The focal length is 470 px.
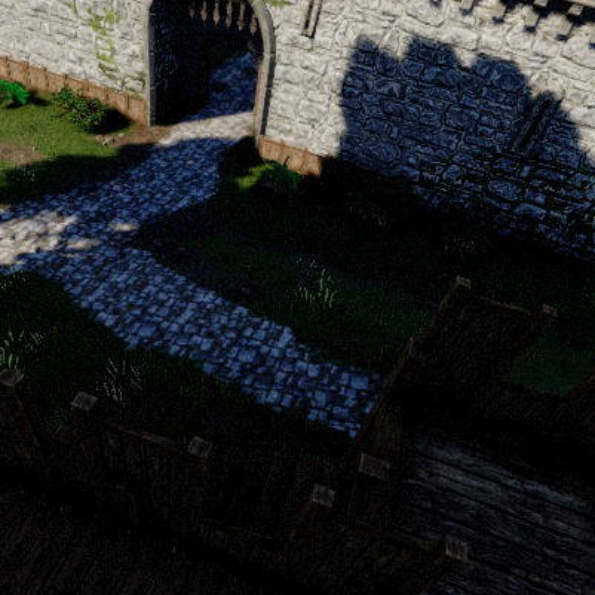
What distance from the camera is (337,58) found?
1720 cm

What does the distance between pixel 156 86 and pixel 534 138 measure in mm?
15148

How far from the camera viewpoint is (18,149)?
17.9m

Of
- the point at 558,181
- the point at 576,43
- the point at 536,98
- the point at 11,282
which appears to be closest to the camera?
the point at 11,282

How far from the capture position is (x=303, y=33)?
16808mm

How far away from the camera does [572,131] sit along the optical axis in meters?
16.8

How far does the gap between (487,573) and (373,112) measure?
53.1ft

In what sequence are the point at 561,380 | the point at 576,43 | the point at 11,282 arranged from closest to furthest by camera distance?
the point at 11,282
the point at 561,380
the point at 576,43

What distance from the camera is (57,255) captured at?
14.4 meters

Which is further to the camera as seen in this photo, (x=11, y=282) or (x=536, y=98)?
(x=536, y=98)

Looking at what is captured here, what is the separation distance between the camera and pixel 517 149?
17506 mm

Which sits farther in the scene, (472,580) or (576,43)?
(576,43)

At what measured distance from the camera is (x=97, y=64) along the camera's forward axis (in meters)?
19.9

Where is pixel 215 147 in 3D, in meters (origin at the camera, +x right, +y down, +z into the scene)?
(-3.63, -6.51, 20.63)

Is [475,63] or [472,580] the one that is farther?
[475,63]

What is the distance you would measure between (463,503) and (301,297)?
8.42m

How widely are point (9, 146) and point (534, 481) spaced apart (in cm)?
2013

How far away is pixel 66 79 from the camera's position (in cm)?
2046

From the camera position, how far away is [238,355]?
11.8 m

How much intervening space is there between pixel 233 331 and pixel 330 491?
30.4 feet

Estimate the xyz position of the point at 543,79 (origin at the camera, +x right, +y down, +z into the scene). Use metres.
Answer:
(7.96, -7.09, 16.01)

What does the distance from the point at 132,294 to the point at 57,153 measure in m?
8.67

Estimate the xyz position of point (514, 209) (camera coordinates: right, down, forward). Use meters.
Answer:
(8.42, -3.40, 19.15)
